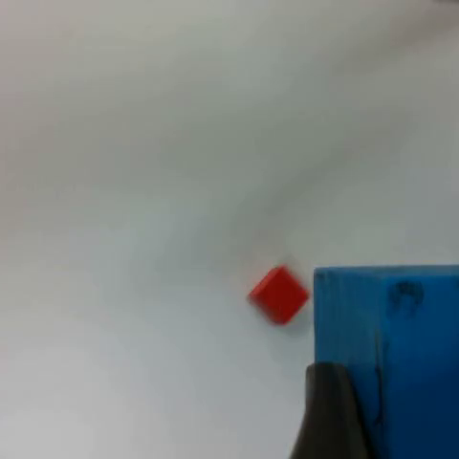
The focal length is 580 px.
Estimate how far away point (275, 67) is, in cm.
44.0
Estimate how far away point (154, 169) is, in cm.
41.1
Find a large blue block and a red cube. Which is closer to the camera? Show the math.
Large blue block: at (453, 363), depth ≈ 8.9 cm
Red cube: at (280, 294), depth ≈ 39.4 cm
Depths: 8.9 < 39.4
Closer: large blue block
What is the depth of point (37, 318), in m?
0.382
